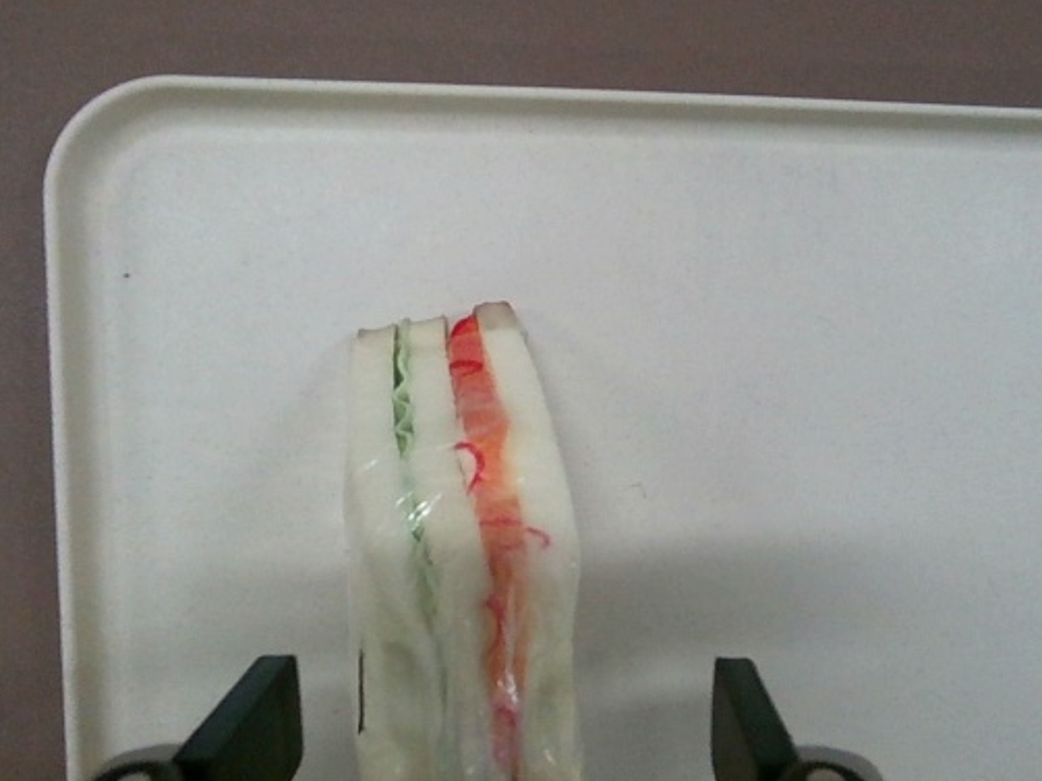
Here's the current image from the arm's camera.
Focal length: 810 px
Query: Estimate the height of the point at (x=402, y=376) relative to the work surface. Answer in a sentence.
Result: It's 2.8 centimeters up.
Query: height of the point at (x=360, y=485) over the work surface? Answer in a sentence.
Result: Its height is 5.2 centimeters.
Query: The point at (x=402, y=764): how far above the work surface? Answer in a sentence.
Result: Its height is 9.0 centimeters.
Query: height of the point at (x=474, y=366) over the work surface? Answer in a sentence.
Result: Its height is 2.8 centimeters.
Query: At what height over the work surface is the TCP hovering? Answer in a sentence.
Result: I'd estimate 8.2 centimeters.
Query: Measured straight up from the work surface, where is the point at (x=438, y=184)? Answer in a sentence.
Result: Its height is 0.0 centimeters.
